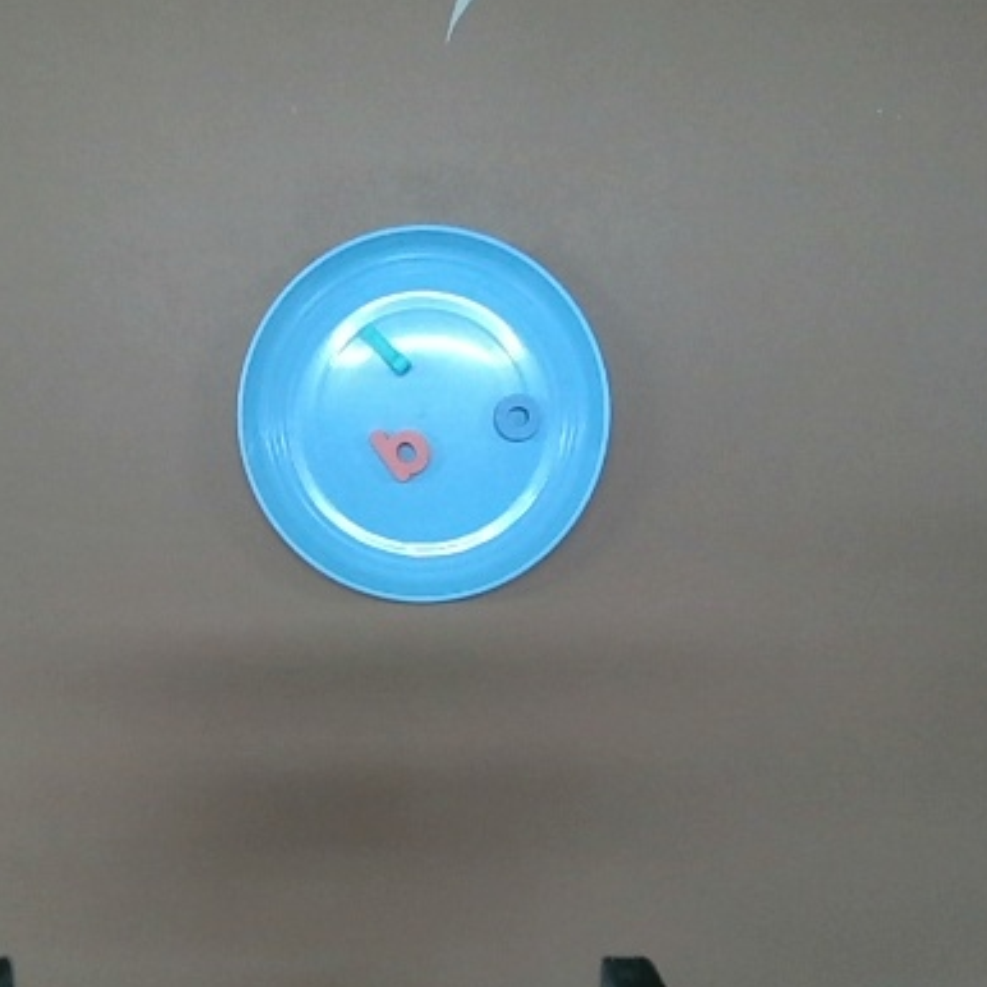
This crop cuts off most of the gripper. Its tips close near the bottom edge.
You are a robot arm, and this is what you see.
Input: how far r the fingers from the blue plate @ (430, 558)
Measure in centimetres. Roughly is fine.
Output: 40 cm.
